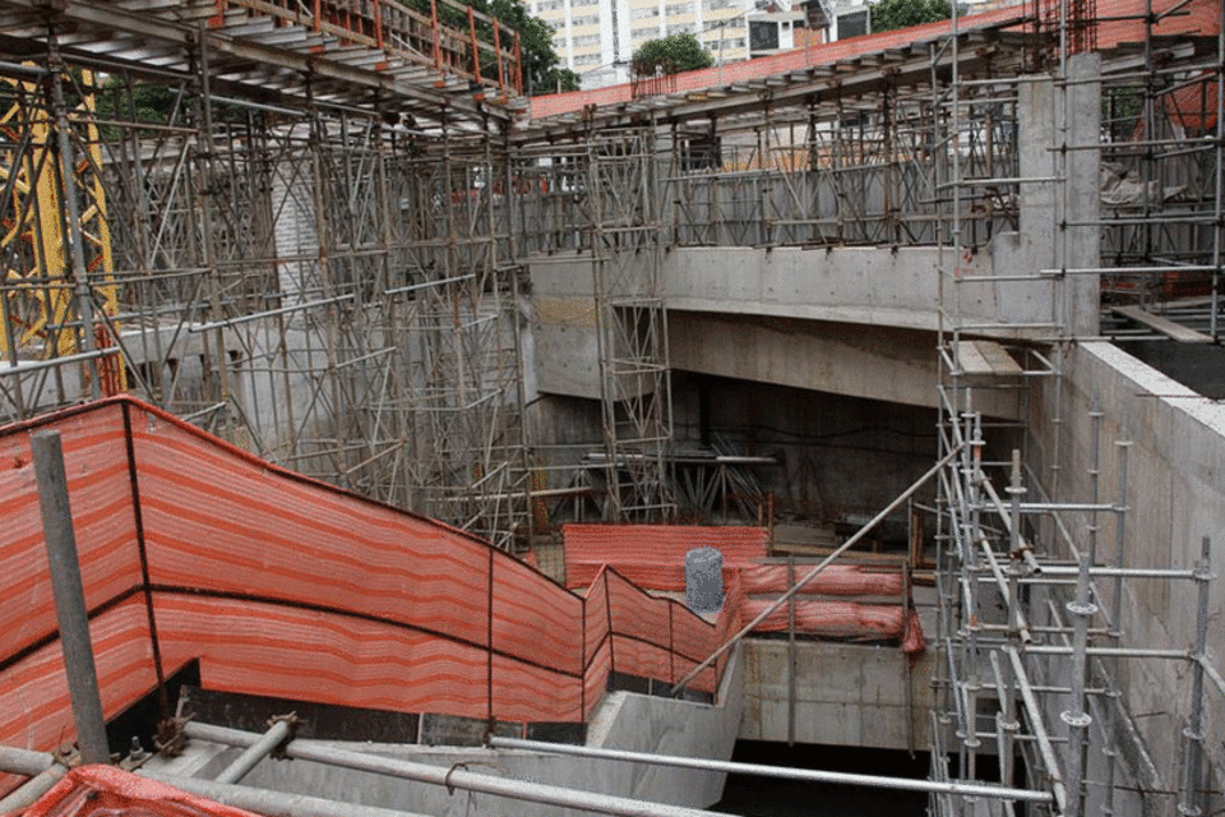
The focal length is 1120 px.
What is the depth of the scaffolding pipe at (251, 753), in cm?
390.6
